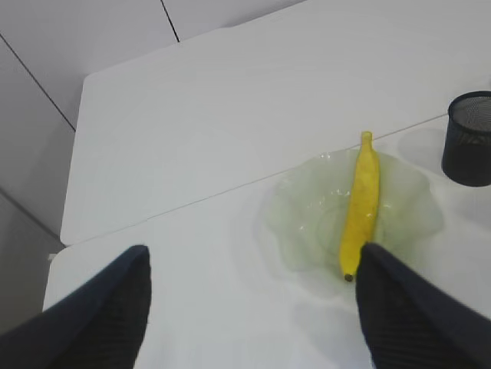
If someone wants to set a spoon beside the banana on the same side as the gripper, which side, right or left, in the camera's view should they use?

Left.

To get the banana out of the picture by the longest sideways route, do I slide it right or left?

Left.

